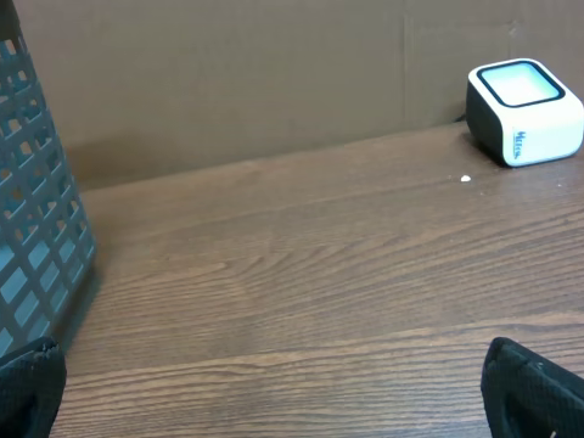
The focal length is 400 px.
Which is closest to the camera between the spot at 316,275 and the spot at 273,201?
The spot at 316,275.

Which is closest to the camera between the spot at 450,121 and the spot at 292,376?
The spot at 292,376.

Which is closest to the camera between the spot at 153,397 and the spot at 166,274?
The spot at 153,397.

distance the spot at 273,201 and the spot at 136,243
Give it in inches.
About 6.8 inches.

How far from the spot at 450,121 is the spot at 153,397? Give it in inches.
About 21.9 inches.

Let me know the depth of the spot at 136,243. Give it in inches.
About 18.1 inches.

Length of the straight line joining the spot at 292,376 and the spot at 166,274? Give it in inches.
About 7.3 inches.

